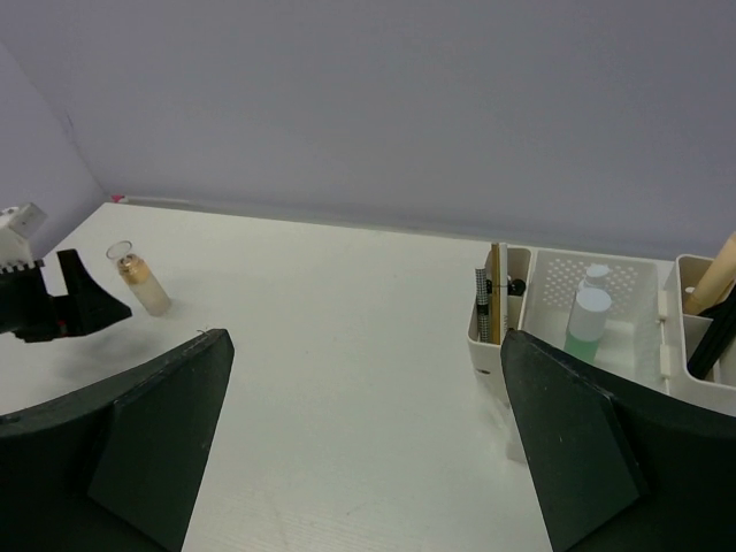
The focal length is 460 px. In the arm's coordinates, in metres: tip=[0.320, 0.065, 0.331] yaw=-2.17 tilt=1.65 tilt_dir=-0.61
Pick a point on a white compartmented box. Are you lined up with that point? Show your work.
White compartmented box: pixel (561, 271)
Where the gripper would land if lowered straight down: below the image
Error right in the image ≈ 0.178 m
Error up in the image ≈ 0.273 m
Image right, in the arm's axes = (cos(yaw), sin(yaw)) = (cos(-2.17), sin(-2.17)) = (-0.564, -0.826)
Image up, in the arm's axes = (-sin(yaw), cos(yaw)) = (0.826, -0.564)
Move = error right × image right + error up × image up = 0.178 × (-0.564, -0.826) + 0.273 × (0.826, -0.564) = (0.125, -0.301) m
Target = tip + move = (0.320, 0.065) + (0.125, -0.301) = (0.445, -0.236) m
Distance to move = √(0.125² + (-0.301)²) = 0.326 m
Lined up (within 0.02 m)? 0.326 ≥ 0.02, so no
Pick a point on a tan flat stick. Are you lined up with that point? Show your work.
Tan flat stick: pixel (497, 288)
Where the gripper would land if lowered straight down: below the image
Error right in the image ≈ 0.090 m
Error up in the image ≈ 0.200 m
Image right, in the arm's axes = (cos(yaw), sin(yaw)) = (cos(-2.17), sin(-2.17)) = (-0.564, -0.826)
Image up, in the arm's axes = (-sin(yaw), cos(yaw)) = (0.826, -0.564)
Move = error right × image right + error up × image up = 0.090 × (-0.564, -0.826) + 0.200 × (0.826, -0.564) = (0.114, -0.187) m
Target = tip + move = (0.320, 0.065) + (0.114, -0.187) = (0.434, -0.122) m
Distance to move = √(0.114² + (-0.187)²) = 0.219 m
Lined up (within 0.02 m)? 0.219 ≥ 0.02, so no
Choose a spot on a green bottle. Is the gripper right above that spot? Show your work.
Green bottle: pixel (584, 328)
Where the gripper would land if lowered straight down: below the image
Error right in the image ≈ 0.172 m
Error up in the image ≈ 0.181 m
Image right, in the arm's axes = (cos(yaw), sin(yaw)) = (cos(-2.17), sin(-2.17)) = (-0.564, -0.826)
Image up, in the arm's axes = (-sin(yaw), cos(yaw)) = (0.826, -0.564)
Move = error right × image right + error up × image up = 0.172 × (-0.564, -0.826) + 0.181 × (0.826, -0.564) = (0.052, -0.244) m
Target = tip + move = (0.320, 0.065) + (0.052, -0.244) = (0.372, -0.179) m
Distance to move = √(0.052² + (-0.244)²) = 0.249 m
Lined up (within 0.02 m)? 0.249 ≥ 0.02, so no
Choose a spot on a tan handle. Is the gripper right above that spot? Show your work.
Tan handle: pixel (715, 270)
Where the gripper would land if lowered straight down: below the image
Error right in the image ≈ 0.273 m
Error up in the image ≈ 0.186 m
Image right, in the arm's axes = (cos(yaw), sin(yaw)) = (cos(-2.17), sin(-2.17)) = (-0.564, -0.826)
Image up, in the arm's axes = (-sin(yaw), cos(yaw)) = (0.826, -0.564)
Move = error right × image right + error up × image up = 0.273 × (-0.564, -0.826) + 0.186 × (0.826, -0.564) = (0.000, -0.330) m
Target = tip + move = (0.320, 0.065) + (0.000, -0.330) = (0.320, -0.265) m
Distance to move = √(0.000² + (-0.330)²) = 0.330 m
Lined up (within 0.02 m)? 0.330 ≥ 0.02, so no
